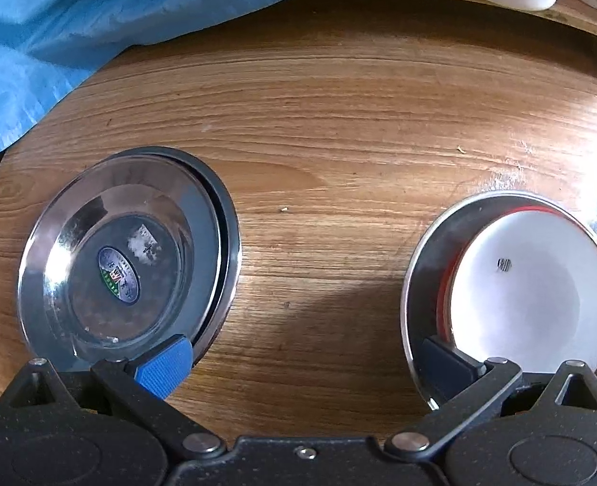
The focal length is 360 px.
[request] Tell me how much more distant point (34, 287) is than the steel bowl at (426, 269). Report lengths in m.
[reply] 0.050
[request] Tell me how much more distant point (460, 47) is than point (79, 280). Report lengths in m.
[reply] 0.057
[request] Tell me how much more distant point (30, 122) is than point (240, 209). Report lengths in m.
[reply] 0.076
